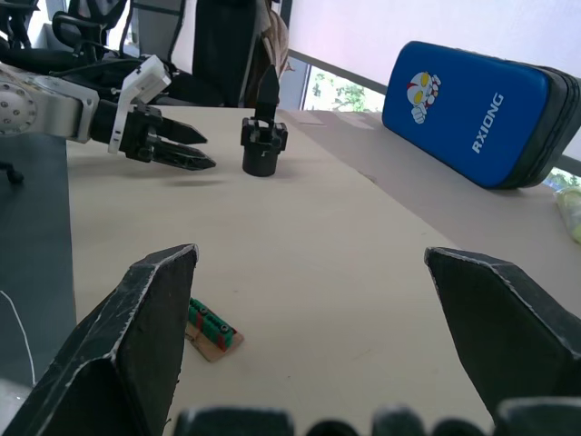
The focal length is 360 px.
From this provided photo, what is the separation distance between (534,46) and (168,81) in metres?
0.820

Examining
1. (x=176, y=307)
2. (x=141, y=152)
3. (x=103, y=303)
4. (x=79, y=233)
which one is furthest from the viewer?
(x=141, y=152)

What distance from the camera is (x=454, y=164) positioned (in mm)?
637

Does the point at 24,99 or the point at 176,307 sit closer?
the point at 176,307

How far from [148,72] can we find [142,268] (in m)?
0.383

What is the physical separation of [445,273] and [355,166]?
49.0 centimetres

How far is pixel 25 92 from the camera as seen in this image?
13.92 inches

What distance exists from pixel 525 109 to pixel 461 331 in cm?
56.8

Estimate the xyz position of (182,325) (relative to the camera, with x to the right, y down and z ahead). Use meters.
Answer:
(-0.028, 0.027, 0.091)

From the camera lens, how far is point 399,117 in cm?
75.8

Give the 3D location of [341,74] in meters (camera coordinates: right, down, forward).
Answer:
(0.175, -0.509, 1.249)

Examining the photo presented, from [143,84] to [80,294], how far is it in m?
0.249

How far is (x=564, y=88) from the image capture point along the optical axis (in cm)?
50.7

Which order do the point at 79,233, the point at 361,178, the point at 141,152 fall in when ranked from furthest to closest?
the point at 361,178 → the point at 141,152 → the point at 79,233

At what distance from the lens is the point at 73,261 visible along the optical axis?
0.942 feet

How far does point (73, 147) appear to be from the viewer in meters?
0.459

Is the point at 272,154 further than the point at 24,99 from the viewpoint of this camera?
Yes

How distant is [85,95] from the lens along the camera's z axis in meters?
0.393

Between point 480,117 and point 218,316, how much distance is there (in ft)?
1.790

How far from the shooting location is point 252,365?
23.4cm

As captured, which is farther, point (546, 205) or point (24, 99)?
point (546, 205)

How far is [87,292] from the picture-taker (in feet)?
0.856

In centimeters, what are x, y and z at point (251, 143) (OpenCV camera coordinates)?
(-5.2, -9.6, 45.3)
